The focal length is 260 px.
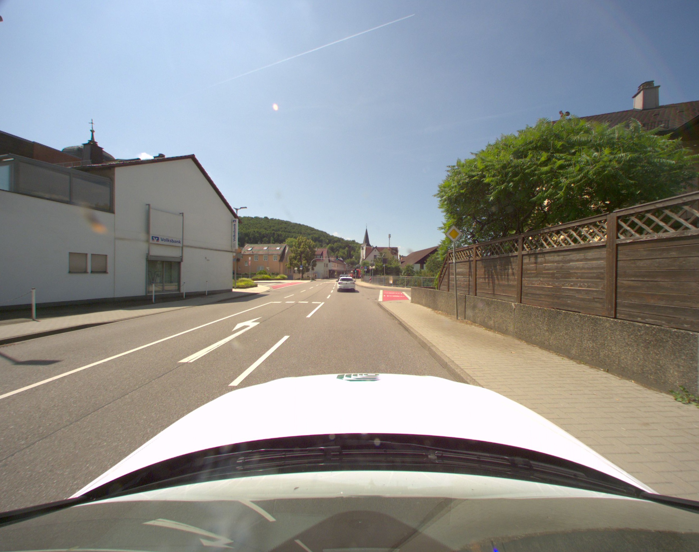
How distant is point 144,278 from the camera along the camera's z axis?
1496 cm

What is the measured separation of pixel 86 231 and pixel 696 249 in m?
19.1

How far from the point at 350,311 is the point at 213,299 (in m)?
9.52

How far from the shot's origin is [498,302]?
6444 millimetres

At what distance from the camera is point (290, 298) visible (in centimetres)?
1724

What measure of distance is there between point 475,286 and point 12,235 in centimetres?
1703

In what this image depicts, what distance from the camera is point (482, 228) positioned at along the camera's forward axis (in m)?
8.68

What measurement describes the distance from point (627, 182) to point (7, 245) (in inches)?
727

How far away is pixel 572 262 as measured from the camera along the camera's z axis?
175 inches

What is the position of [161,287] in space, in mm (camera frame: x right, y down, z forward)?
(-11897, 812, 16131)

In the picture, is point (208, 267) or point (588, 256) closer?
point (588, 256)

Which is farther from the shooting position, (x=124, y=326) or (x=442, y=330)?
(x=124, y=326)

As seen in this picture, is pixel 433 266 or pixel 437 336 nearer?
pixel 437 336

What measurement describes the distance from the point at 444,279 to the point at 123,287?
53.4 feet

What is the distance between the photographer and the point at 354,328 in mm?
7588

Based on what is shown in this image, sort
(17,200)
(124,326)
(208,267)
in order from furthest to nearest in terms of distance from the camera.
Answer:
(208,267)
(17,200)
(124,326)

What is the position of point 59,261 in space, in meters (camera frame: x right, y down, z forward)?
(-12.90, -0.54, 11.45)

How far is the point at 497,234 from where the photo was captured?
29.0 feet

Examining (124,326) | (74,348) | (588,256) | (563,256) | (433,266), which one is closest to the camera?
(588,256)

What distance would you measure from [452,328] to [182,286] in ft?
57.4

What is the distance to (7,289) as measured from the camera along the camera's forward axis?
9.99 m

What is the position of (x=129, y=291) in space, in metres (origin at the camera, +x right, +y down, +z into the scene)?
(-12.25, 0.92, 14.24)

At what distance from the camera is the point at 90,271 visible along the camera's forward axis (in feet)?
41.2
